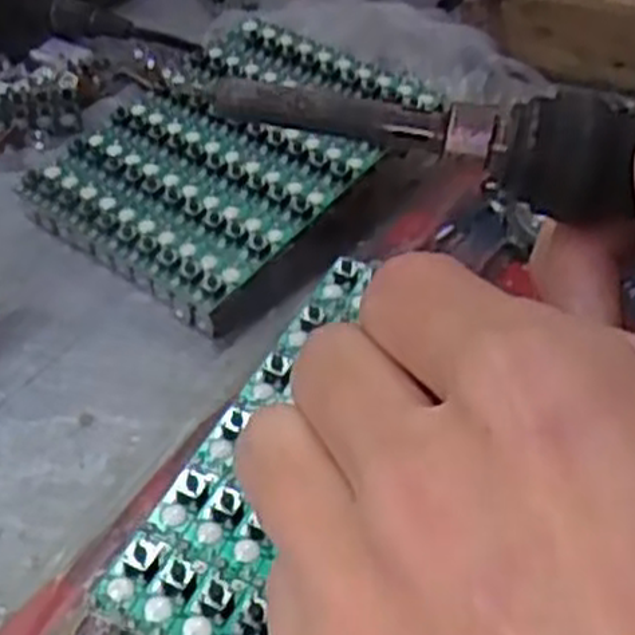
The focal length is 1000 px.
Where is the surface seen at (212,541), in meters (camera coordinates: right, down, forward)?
(-0.024, 0.050, 0.226)

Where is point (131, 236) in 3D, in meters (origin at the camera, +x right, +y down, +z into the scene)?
(-0.061, -0.027, 0.324)

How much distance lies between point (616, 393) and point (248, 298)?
0.725 feet

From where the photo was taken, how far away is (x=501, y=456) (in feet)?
0.379

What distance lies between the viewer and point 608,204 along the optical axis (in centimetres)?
18.9

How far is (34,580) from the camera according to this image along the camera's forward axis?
0.249 m

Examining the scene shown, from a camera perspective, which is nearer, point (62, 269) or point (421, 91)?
point (62, 269)

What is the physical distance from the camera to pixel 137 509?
0.265m

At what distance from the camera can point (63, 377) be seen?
0.301 metres

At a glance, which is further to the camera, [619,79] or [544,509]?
[619,79]

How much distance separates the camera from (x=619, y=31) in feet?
1.410

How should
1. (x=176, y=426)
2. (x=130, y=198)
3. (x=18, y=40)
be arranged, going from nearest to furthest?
(x=176, y=426) < (x=130, y=198) < (x=18, y=40)

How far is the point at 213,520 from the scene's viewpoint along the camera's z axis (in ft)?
0.757

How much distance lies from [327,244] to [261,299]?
3.2 cm

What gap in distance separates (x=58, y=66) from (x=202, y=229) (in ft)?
0.408

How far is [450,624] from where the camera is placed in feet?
0.375

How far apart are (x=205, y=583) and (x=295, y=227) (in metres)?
0.145

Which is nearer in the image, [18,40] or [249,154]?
[249,154]

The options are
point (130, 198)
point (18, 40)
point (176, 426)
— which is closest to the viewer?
point (176, 426)

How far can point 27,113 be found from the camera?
377 millimetres

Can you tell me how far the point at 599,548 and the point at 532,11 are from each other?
0.364m

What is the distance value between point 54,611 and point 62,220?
0.144 m

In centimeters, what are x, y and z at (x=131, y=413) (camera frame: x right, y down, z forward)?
(-5.4, 2.8, 29.3)
